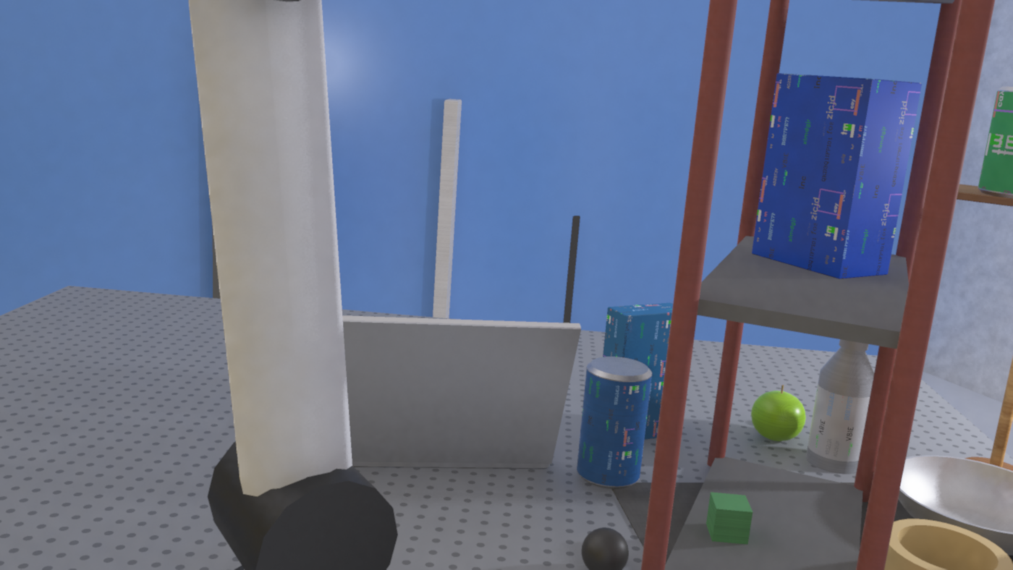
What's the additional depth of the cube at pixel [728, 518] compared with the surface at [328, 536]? approximately 21.3 cm
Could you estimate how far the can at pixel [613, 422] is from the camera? approximately 88.5 cm
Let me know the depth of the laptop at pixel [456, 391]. approximately 86.2 cm
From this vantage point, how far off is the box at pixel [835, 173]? approximately 73.3 cm
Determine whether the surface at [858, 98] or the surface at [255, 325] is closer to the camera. the surface at [255, 325]
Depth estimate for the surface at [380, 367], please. approximately 83.4 cm
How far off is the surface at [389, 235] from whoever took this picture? approximately 299.3 cm
